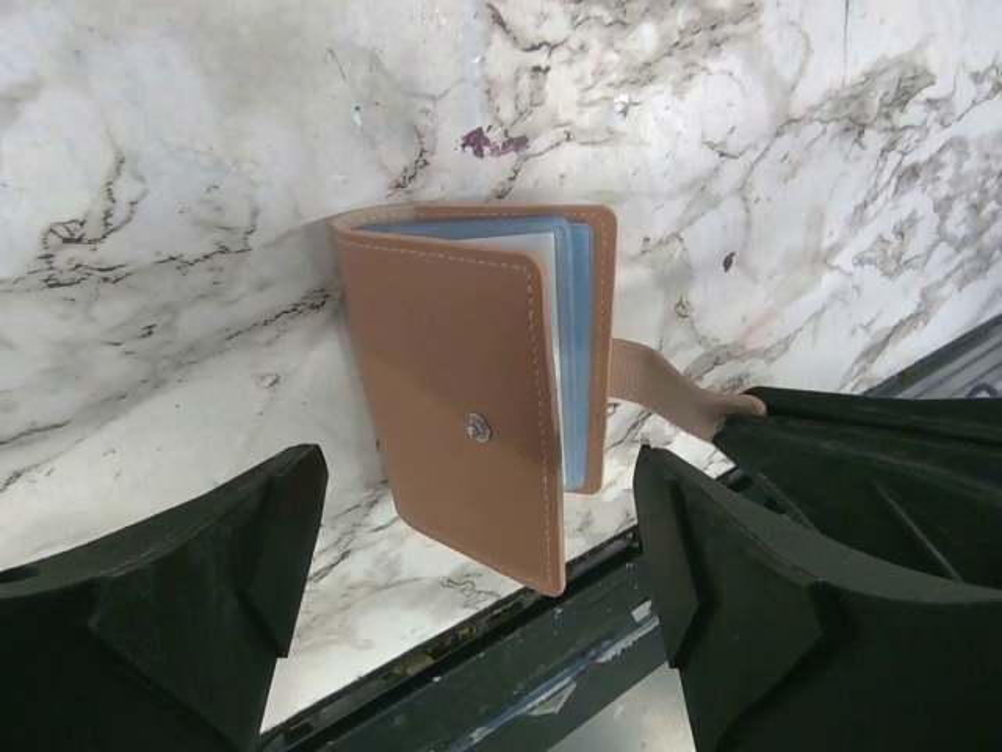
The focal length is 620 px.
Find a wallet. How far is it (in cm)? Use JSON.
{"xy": [492, 364], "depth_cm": 15.2}
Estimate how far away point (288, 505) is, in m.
0.125
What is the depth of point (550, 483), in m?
0.158
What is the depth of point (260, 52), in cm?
15.0
